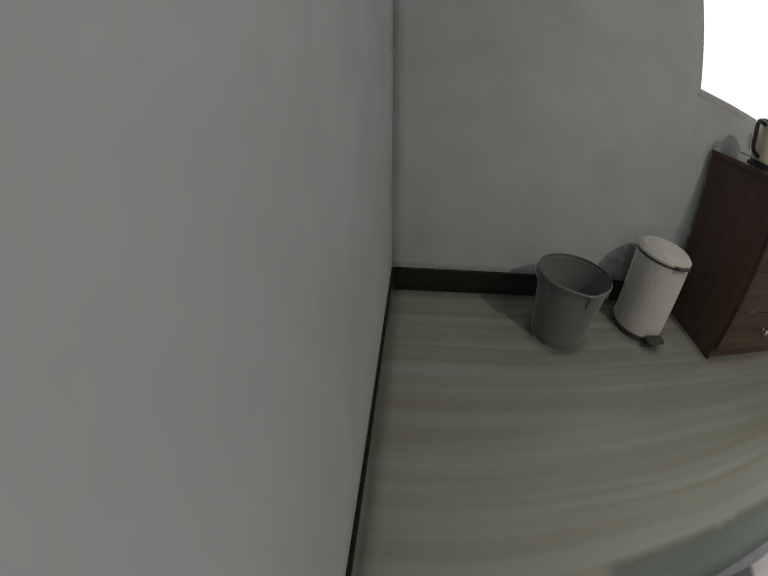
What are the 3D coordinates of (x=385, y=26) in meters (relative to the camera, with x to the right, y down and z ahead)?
(0.004, -0.655, 0.674)

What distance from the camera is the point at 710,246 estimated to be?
3.162 ft

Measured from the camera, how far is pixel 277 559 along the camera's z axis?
177 mm

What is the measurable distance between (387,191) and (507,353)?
2.174 feet

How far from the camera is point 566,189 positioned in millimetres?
1117

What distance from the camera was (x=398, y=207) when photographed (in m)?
1.23

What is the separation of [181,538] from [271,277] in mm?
143

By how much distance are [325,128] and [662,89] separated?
1.39 meters

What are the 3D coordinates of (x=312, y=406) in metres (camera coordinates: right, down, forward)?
(-0.063, 0.104, 0.281)

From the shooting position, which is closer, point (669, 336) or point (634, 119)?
point (634, 119)

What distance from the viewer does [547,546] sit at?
0.54m

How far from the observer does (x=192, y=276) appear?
0.11m

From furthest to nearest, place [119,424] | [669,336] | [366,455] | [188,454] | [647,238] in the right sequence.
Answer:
[669,336] > [647,238] > [366,455] > [188,454] > [119,424]

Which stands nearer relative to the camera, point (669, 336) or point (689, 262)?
point (689, 262)

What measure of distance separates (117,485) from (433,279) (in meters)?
1.34

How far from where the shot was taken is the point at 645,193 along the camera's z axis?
1065 mm

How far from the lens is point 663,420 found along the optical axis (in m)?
0.77

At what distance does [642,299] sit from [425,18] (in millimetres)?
1264

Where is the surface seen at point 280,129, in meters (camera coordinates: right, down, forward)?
(-0.061, -0.094, 0.179)

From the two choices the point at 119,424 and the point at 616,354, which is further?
the point at 616,354

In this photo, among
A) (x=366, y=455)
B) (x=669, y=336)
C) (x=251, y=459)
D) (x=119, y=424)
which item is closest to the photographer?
(x=119, y=424)

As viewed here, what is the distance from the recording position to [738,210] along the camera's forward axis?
0.78m

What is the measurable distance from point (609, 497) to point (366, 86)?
3.451ft
